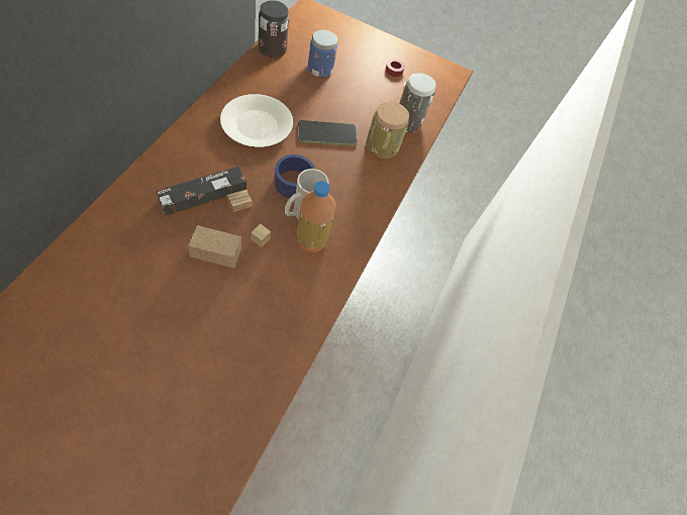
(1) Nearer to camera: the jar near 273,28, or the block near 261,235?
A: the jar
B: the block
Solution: B
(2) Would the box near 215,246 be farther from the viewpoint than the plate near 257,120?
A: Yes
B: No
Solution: B
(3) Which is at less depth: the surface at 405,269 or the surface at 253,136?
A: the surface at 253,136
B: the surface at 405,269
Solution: A
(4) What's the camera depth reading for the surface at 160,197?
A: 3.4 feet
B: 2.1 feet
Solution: A
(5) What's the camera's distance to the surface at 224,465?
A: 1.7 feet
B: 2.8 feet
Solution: B
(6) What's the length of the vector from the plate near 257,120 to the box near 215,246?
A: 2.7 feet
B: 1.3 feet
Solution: B
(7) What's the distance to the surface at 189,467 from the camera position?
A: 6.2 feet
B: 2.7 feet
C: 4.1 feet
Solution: B
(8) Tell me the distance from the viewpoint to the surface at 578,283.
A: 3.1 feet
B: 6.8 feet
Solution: B
